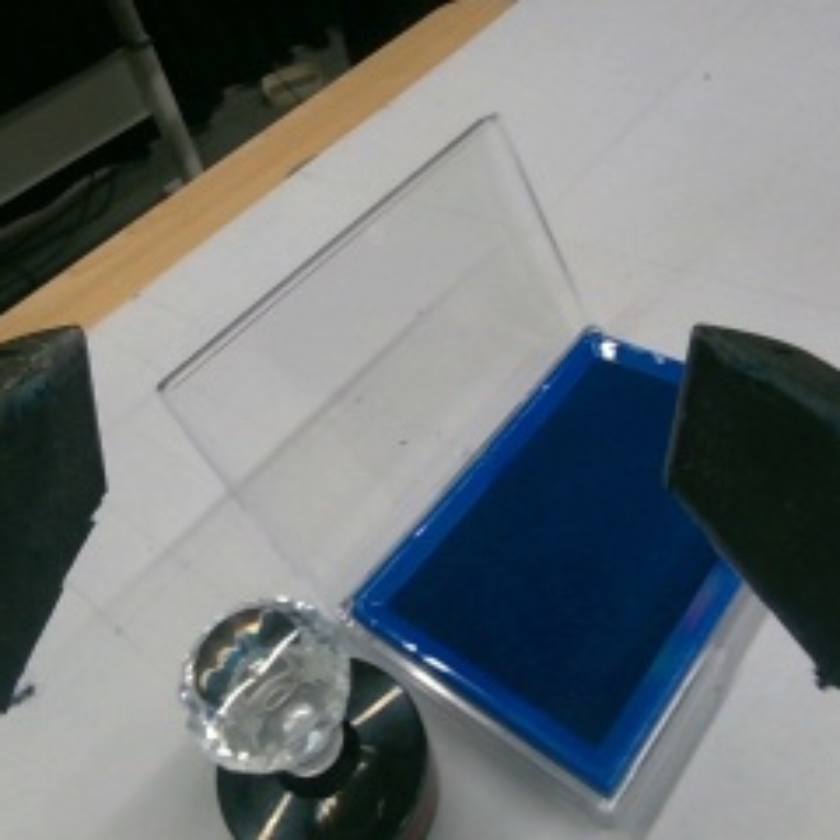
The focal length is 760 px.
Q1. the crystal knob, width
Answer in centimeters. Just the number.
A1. 3.2

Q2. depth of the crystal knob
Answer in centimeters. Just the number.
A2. 14.5

